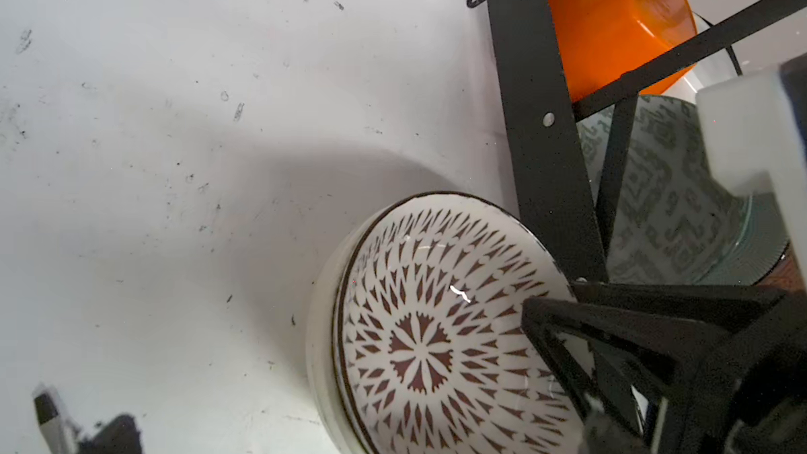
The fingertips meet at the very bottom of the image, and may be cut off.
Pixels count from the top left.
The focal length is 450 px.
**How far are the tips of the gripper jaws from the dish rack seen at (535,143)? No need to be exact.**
23 cm

